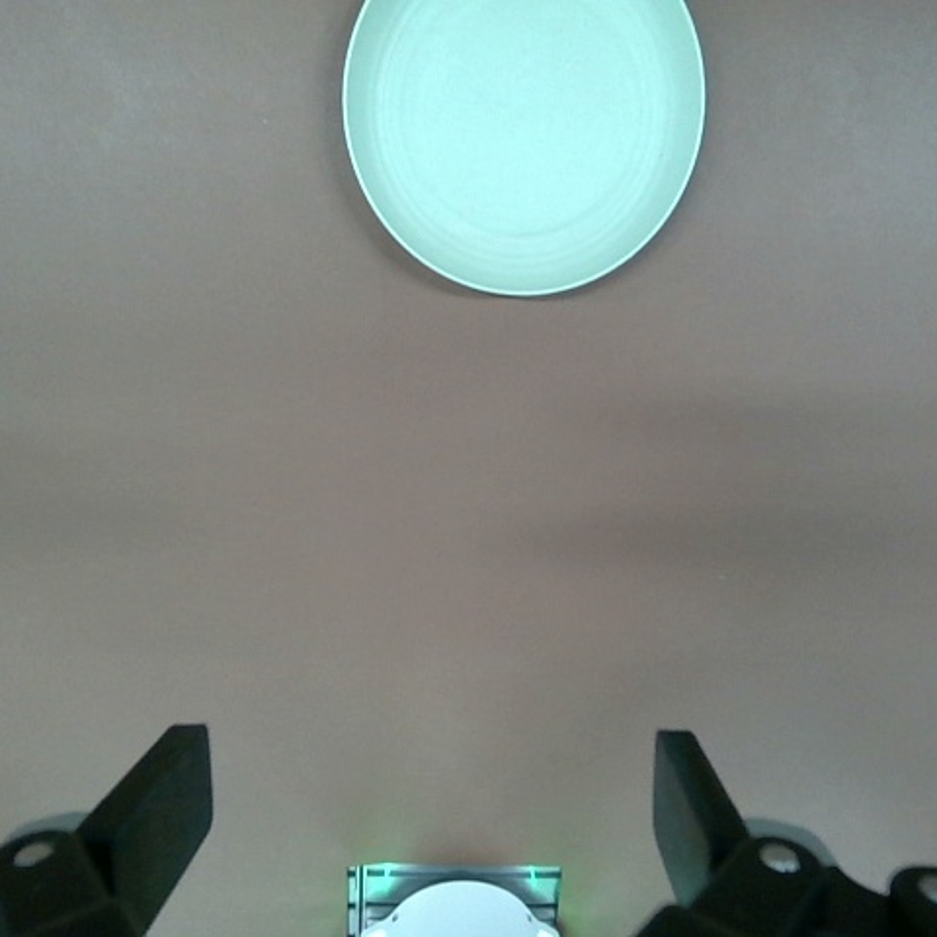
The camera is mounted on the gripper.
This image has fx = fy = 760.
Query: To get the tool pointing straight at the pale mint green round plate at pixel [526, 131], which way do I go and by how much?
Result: Right 3.8 cm; up 24.2 cm
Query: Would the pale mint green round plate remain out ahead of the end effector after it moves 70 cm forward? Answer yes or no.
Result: No
